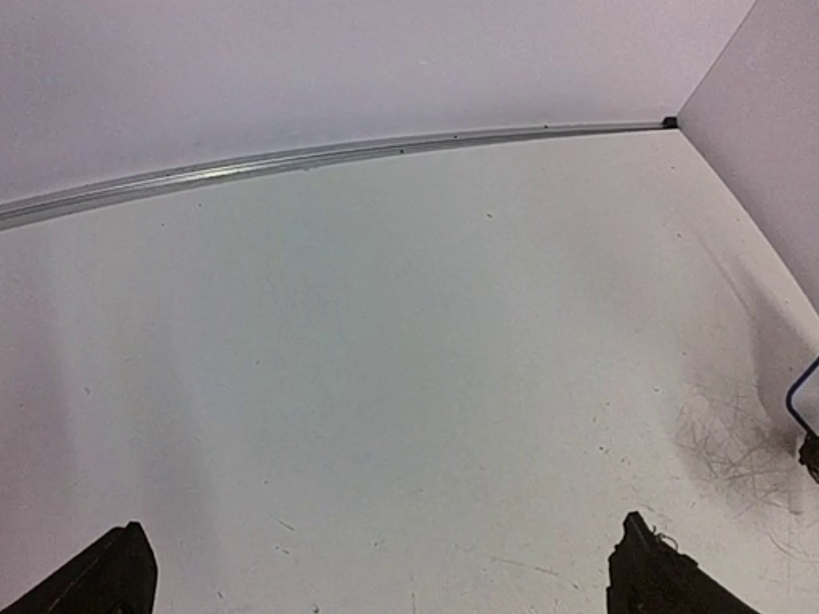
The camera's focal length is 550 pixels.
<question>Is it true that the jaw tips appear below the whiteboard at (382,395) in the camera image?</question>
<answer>yes</answer>
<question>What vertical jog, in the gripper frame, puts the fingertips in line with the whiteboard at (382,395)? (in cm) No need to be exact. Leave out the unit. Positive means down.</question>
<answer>17</answer>
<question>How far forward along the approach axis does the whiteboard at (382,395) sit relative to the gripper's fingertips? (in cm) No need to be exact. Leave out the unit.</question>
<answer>28</answer>
